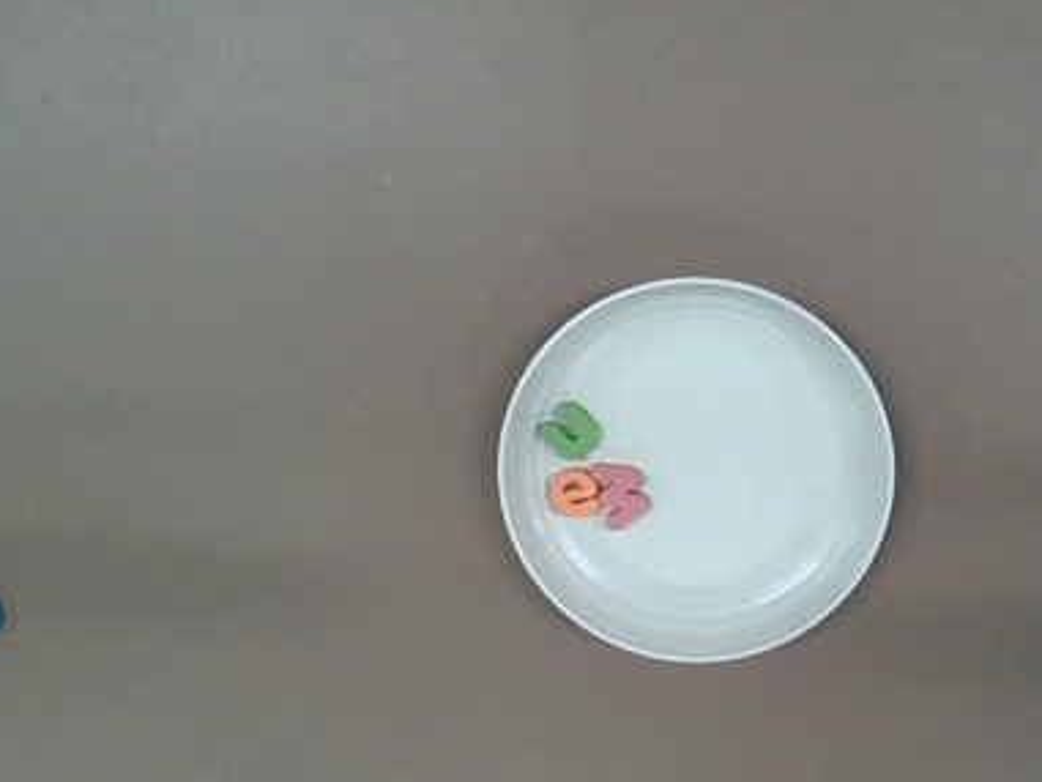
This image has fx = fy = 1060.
Prompt: Before I do anything, I need to know how wide the plate at (745, 414) is. Report lengths in inches. Use a full sentence.
Response: The width across the plate at (745, 414) works out to 7.8 in.

Prompt: Please tell me the depth of the plate at (745, 414) as seen from the camera. Report lengths in inches. Use a full sentence.
Response: Seen from the camera, the plate at (745, 414) lies at a depth of 21.3 in.

